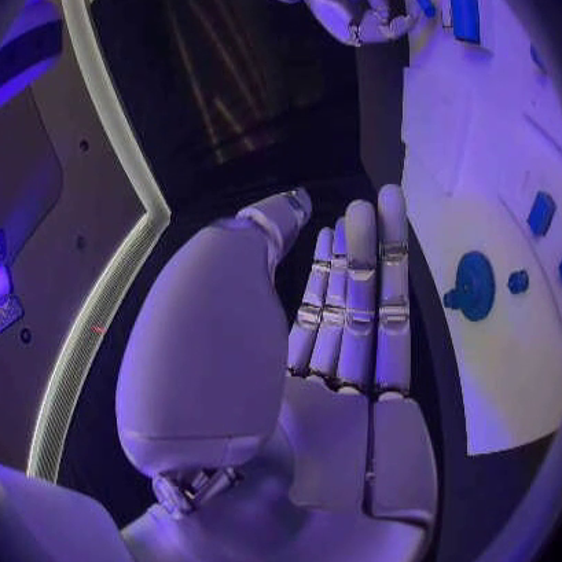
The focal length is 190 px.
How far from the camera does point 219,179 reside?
1292 mm

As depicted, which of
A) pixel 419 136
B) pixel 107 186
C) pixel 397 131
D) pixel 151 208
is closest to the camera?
pixel 419 136

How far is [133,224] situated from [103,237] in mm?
265

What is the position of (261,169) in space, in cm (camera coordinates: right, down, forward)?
(-13.1, -62.7, 119.9)

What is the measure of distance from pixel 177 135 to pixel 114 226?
739 mm

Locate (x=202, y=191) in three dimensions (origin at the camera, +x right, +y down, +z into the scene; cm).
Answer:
(-65.1, -59.4, 137.7)

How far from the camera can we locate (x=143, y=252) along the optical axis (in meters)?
1.263

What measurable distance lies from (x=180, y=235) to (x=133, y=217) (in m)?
0.430

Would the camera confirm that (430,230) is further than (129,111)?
No

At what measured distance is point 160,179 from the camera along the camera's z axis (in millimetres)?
1319

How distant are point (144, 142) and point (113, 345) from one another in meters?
1.352

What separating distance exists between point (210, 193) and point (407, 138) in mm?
1437

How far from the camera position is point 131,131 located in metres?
0.974

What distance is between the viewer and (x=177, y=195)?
4.674ft

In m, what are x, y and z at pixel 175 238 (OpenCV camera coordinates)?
(-0.841, -0.265, 1.302)

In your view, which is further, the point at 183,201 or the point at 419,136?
the point at 183,201

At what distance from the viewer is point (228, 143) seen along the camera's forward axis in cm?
111.4

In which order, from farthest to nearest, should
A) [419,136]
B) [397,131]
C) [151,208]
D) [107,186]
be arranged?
1. [151,208]
2. [107,186]
3. [397,131]
4. [419,136]

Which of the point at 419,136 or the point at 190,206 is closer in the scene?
the point at 419,136

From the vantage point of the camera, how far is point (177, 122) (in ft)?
3.276

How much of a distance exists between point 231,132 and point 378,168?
1030mm

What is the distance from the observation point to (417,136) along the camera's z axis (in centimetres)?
20.7

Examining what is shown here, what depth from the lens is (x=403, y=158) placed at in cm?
28.4
